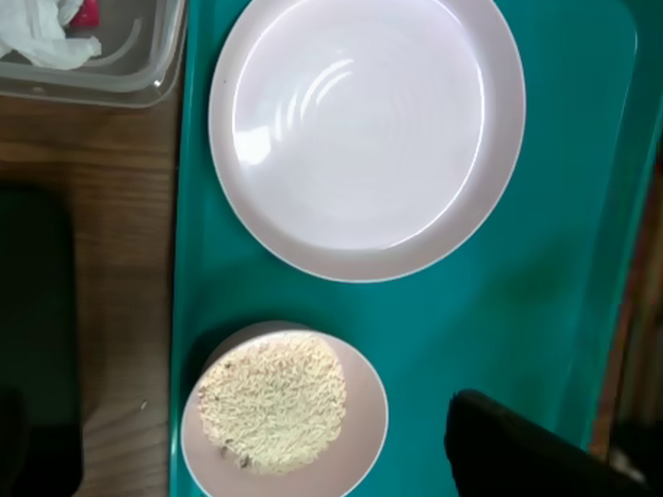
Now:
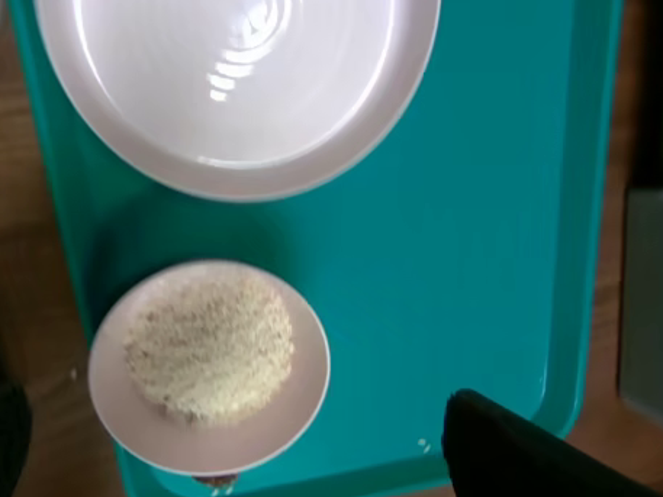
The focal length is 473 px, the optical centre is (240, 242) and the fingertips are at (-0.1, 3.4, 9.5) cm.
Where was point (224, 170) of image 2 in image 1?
[319, 251]
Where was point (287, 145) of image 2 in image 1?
[372, 241]
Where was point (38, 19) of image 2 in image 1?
[205, 104]
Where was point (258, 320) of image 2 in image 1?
[320, 384]
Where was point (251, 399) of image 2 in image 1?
[302, 453]
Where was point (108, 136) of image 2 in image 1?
[237, 206]
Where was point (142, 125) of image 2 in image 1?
[262, 202]
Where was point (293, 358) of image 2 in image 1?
[344, 423]
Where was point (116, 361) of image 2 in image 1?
[194, 401]
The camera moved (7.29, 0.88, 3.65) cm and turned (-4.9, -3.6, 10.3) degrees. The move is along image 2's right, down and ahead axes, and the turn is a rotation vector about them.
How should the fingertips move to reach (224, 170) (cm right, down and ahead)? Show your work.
Match in image 1: (319, 251)
Lens distortion: small
Without the rotation = (319, 251) rotated by (4.9, 3.6, -10.3) degrees = (347, 193)
Shift in x = 347 - 224 = 123 px
Pixels from centre = 347 - 240 = 107 px
Depth = (focal length * move right - pixels from centre * move ahead) / shift = (473 * 7.29 - 107 * 3.65) / 123 = (3448.17 - 390.55) / 123 = 3057.62 / 123 = 24.9 cm
Right of the camera = (x - centre x) * depth / focal length = (224 - 240) * 24.9 / 473 = -0.8 cm
Down from the camera = (y - centre y) * depth / focal length = (170 - 242) * 24.9 / 473 = -3.8 cm
From the fingertips = (right, down, depth) - fingertips = (-0.8, -3.8, 24.9) - (-0.1, 3.4, 9.5) = (-0.7, -7.2, 15.4) cm
If I closed now, would that point be between the fingertips? no
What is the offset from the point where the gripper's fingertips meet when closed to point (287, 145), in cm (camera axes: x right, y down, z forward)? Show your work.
Match in image 1: (372, 241)
Lens distortion: small
Without the rotation = (372, 241) rotated by (4.9, 3.6, -10.3) degrees = (399, 173)
Shift in x = 399 - 287 = 112 px
Pixels from centre = 399 - 240 = 159 px
Depth = (focal length * move right - pixels from centre * move ahead) / shift = (473 * 7.29 - 159 * 3.65) / 112 = (3448.17 - 580.35) / 112 = 2867.82 / 112 = 25.6 cm
Right of the camera = (x - centre x) * depth / focal length = (287 - 240) * 25.6 / 473 = 2.5 cm
Down from the camera = (y - centre y) * depth / focal length = (145 - 242) * 25.6 / 473 = -5.2 cm
From the fingertips = (right, down, depth) - fingertips = (2.5, -5.2, 25.6) - (-0.1, 3.4, 9.5) = (2.6, -8.6, 16.1) cm
If I closed now, would that point be between the fingertips? no
